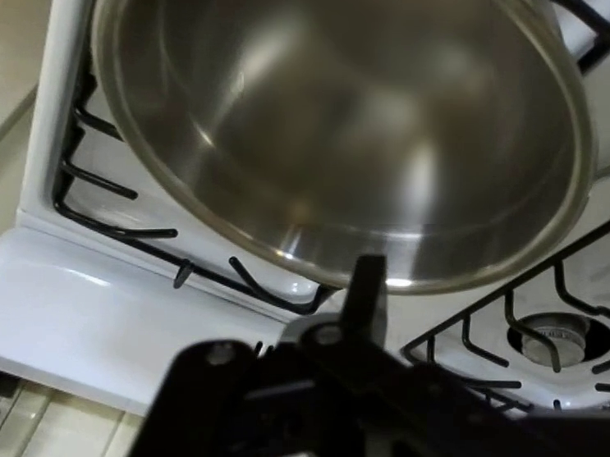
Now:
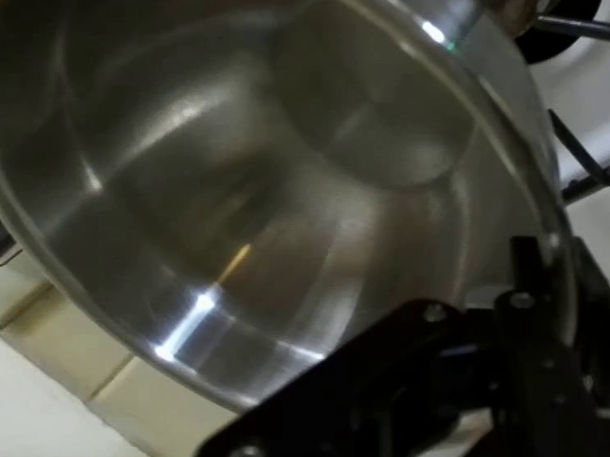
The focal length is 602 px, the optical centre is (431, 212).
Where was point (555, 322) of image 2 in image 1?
on the gripper
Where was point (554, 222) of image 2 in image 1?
moved
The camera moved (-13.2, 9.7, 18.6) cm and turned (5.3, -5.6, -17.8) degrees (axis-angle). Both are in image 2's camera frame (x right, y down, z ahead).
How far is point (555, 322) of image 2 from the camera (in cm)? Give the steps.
Match in image 1: it moves with the camera, so can't triangulate
Depth: about 12.3 cm
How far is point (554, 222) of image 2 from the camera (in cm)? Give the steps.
Match in image 1: it moved, so can't triangulate
Depth: about 13.0 cm
